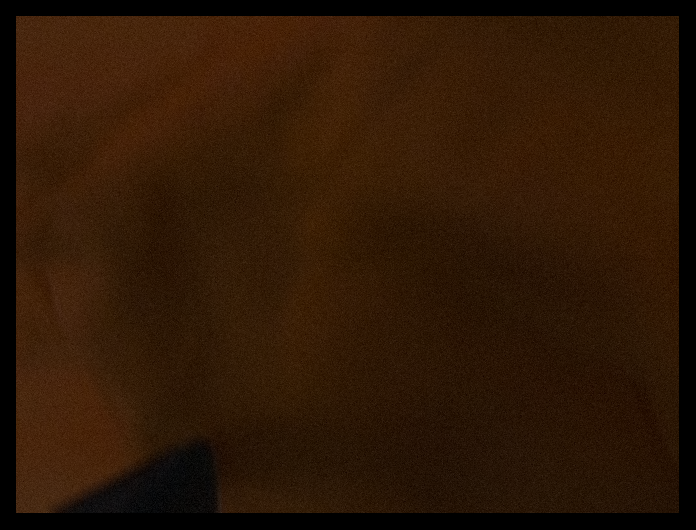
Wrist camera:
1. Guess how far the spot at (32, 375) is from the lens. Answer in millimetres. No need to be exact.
170 millimetres
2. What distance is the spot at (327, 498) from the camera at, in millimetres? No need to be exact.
154 millimetres
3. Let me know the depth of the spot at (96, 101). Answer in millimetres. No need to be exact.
149 millimetres
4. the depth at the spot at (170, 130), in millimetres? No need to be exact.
145 millimetres
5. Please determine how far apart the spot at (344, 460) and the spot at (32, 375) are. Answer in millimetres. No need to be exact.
54 millimetres
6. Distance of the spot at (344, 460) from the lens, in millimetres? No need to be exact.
152 millimetres
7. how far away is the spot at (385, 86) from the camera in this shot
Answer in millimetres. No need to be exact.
131 millimetres
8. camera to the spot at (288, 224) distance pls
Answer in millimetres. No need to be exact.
143 millimetres
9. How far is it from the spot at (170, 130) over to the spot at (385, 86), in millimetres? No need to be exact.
32 millimetres
